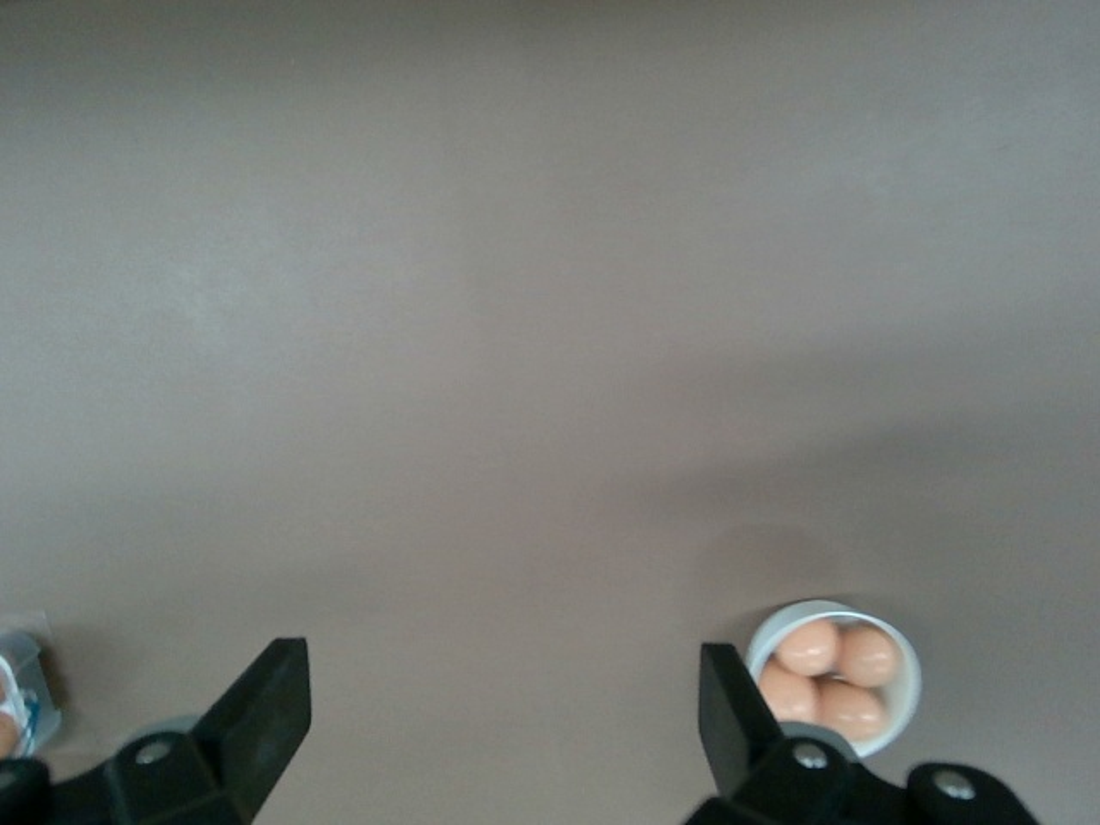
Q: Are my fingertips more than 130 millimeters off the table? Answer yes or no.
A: yes
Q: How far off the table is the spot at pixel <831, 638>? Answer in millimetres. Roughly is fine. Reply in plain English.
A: Measured up from the table, the spot at pixel <831, 638> is at 44 millimeters.
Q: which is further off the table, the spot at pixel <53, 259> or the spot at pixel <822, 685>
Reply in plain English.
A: The one that's higher is the spot at pixel <822, 685>.
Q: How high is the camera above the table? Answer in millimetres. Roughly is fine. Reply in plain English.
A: The lens's height over the table is 478 millimeters.
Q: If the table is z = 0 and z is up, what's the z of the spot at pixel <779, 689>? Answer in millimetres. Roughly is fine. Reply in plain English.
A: Relative to the table, the height of the spot at pixel <779, 689> is 45 millimeters.
